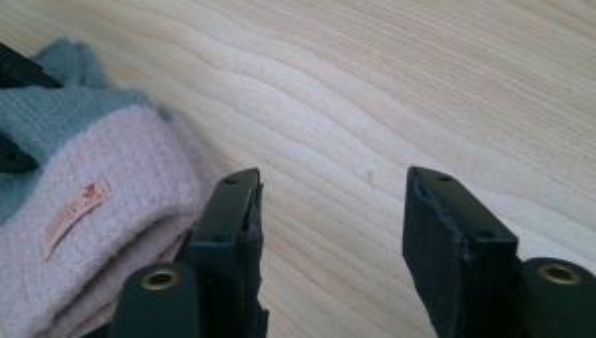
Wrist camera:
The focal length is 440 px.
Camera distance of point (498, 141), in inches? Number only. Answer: 7
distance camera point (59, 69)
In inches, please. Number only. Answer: 8
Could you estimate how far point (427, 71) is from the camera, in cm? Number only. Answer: 20
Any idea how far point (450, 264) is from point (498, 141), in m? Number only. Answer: 0.12
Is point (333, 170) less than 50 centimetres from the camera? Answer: Yes
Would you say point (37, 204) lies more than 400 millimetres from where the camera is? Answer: No
